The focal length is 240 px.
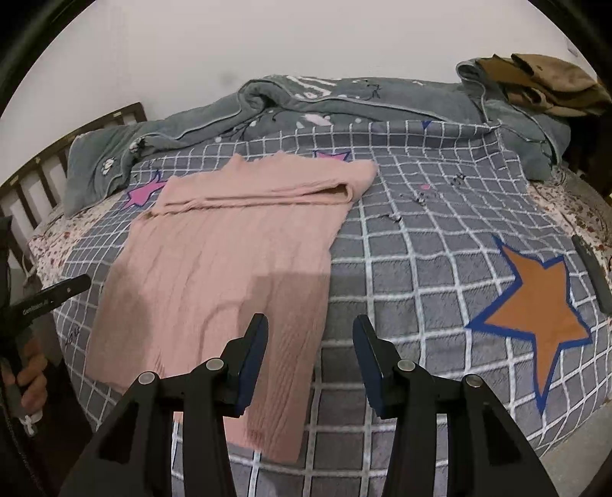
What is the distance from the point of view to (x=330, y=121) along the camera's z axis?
49.6 centimetres

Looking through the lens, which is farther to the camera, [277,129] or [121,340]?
[277,129]

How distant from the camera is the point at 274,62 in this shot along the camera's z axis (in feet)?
2.25

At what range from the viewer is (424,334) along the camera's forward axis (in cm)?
16.5

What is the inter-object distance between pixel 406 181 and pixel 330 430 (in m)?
0.36

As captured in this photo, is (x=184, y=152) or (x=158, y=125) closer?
(x=184, y=152)

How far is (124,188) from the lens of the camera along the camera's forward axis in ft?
2.00

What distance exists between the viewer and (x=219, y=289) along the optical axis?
211 mm

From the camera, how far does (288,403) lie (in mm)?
144

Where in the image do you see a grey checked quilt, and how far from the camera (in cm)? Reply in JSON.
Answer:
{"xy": [421, 268], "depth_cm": 19.8}

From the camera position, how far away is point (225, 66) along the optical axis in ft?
2.32

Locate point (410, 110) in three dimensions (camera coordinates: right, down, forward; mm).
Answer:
(233, -352, 435)

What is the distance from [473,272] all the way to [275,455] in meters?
0.23

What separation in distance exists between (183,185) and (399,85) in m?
0.64

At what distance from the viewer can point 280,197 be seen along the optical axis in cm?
32.1

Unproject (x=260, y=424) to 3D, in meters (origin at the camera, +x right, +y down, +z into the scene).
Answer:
(-0.036, 0.118, 0.136)

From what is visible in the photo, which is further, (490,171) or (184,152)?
(184,152)

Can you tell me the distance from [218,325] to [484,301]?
0.766ft
